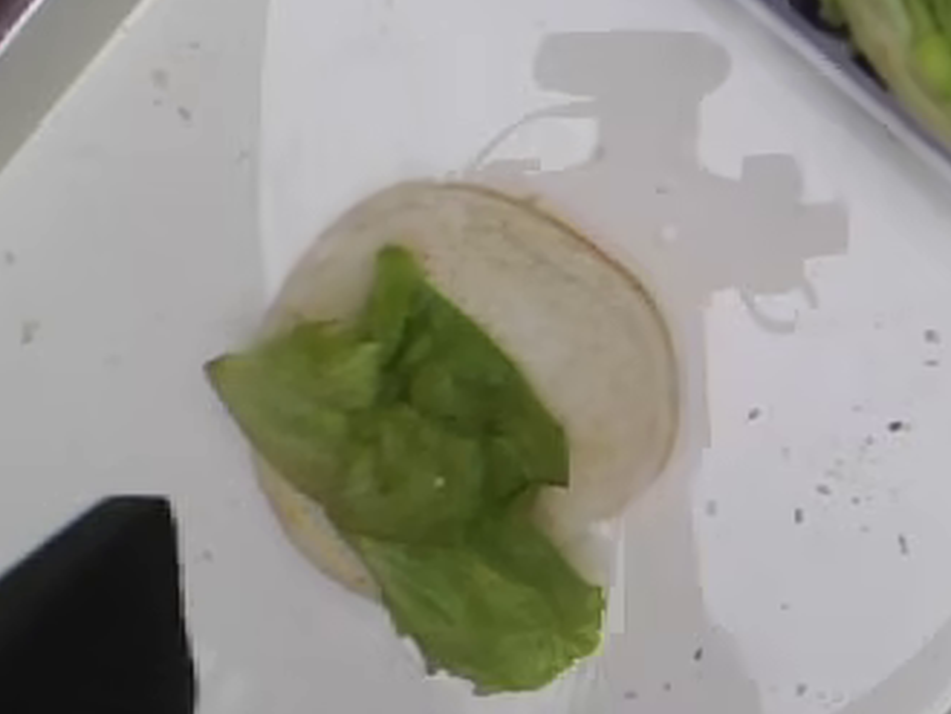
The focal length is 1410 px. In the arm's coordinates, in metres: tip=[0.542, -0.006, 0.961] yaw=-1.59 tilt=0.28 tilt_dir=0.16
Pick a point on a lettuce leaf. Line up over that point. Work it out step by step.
Lettuce leaf: pixel (409, 481)
Going straight down, the gripper lands at: (654, 291)
Gap right in the picture ≈ -0.047 m
Gap up in the picture ≈ -0.035 m
Picture right, in the arm's axes = (cos(yaw), sin(yaw)) = (cos(-1.59), sin(-1.59)) = (-0.019, -1.000)
Picture up, in the arm's axes = (-sin(yaw), cos(yaw)) = (1.000, -0.019)
Move = gap right × picture right + gap up × picture up = -0.047 × (-0.019, -1.000) + (-0.035) × (1.000, -0.019) = (-0.034, 0.048) m
New position = tip + move = (0.542, -0.006) + (-0.034, 0.048) = (0.508, 0.042) m
Length of the move = √((-0.034)² + 0.048²) = 0.059 m
Lined up already (within 0.02 m)? 0.059 ≥ 0.02, so no
